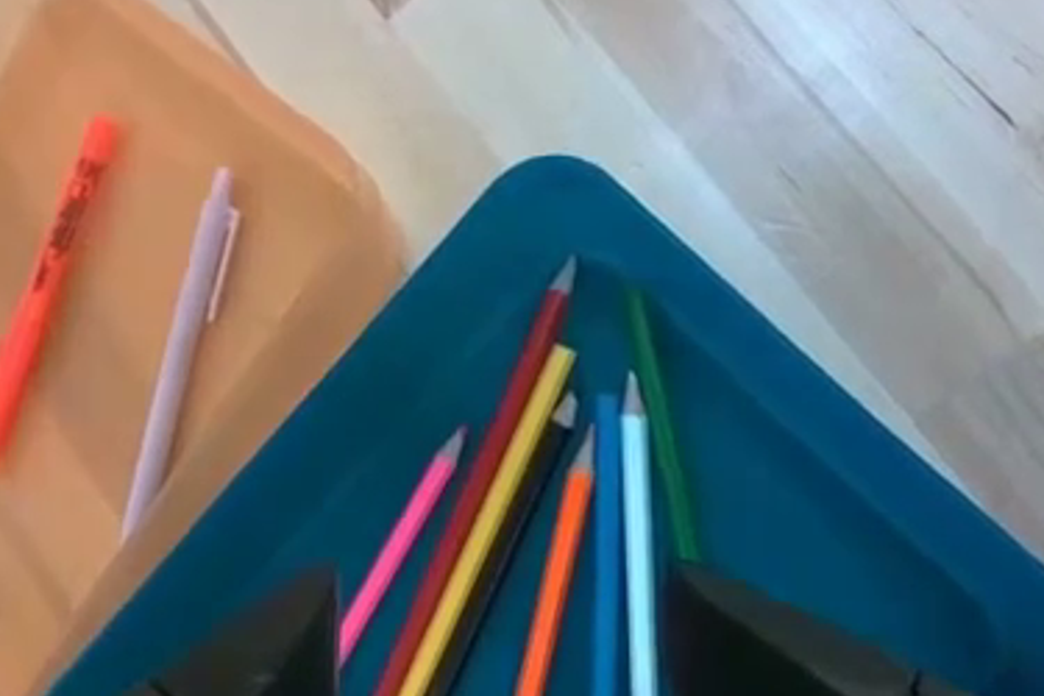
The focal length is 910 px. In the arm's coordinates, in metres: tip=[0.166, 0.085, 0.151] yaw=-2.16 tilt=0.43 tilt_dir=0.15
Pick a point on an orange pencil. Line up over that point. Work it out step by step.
Orange pencil: pixel (574, 499)
Going straight down, the gripper lands at: (609, 478)
Gap right in the picture ~ -0.010 m
Gap up in the picture ~ -0.007 m
Picture right, in the arm's axes = (cos(yaw), sin(yaw)) = (cos(-2.16), sin(-2.16)) = (-0.556, -0.831)
Picture up, in the arm's axes = (-sin(yaw), cos(yaw)) = (0.831, -0.556)
Move = gap right * picture right + gap up * picture up = -0.010 * (-0.556, -0.831) + (-0.007) * (0.831, -0.556) = (0.000, 0.012) m
Goal = tip + move = (0.166, 0.085) + (0.000, 0.012) = (0.166, 0.097) m
Distance to move = sqrt(0.000**2 + 0.012**2) = 0.012 m
Lined up before moving (within 0.02 m)? 0.012 < 0.02, so yes
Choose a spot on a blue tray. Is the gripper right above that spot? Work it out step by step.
Blue tray: pixel (842, 527)
Going straight down, the gripper lands at: (609, 478)
Gap right in the picture ~ 0.064 m
Gap up in the picture ~ -0.013 m
Picture right, in the arm's axes = (cos(yaw), sin(yaw)) = (cos(-2.16), sin(-2.16)) = (-0.556, -0.831)
Picture up, in the arm's axes = (-sin(yaw), cos(yaw)) = (0.831, -0.556)
Move = gap right * picture right + gap up * picture up = 0.064 * (-0.556, -0.831) + (-0.013) * (0.831, -0.556) = (-0.046, -0.046) m
Goal = tip + move = (0.166, 0.085) + (-0.046, -0.046) = (0.120, 0.039) m
Distance to move = sqrt((-0.046)**2 + (-0.046)**2) = 0.065 m
Lined up (within 0.02 m)? 0.065 >= 0.02, so no
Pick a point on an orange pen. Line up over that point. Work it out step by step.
Orange pen: pixel (1, 388)
Going straight down, the gripper lands at: (609, 478)
Gap right in the picture ~ -0.216 m
Gap up in the picture ~ 0.026 m
Picture right, in the arm's axes = (cos(yaw), sin(yaw)) = (cos(-2.16), sin(-2.16)) = (-0.556, -0.831)
Picture up, in the arm's axes = (-sin(yaw), cos(yaw)) = (0.831, -0.556)
Move = gap right * picture right + gap up * picture up = -0.216 * (-0.556, -0.831) + 0.026 * (0.831, -0.556) = (0.142, 0.165) m
Goal = tip + move = (0.166, 0.085) + (0.142, 0.165) = (0.308, 0.250) m
Distance to move = sqrt(0.142**2 + 0.165**2) = 0.218 m
Lined up before moving (within 0.02 m)? 0.218 >= 0.02, so no
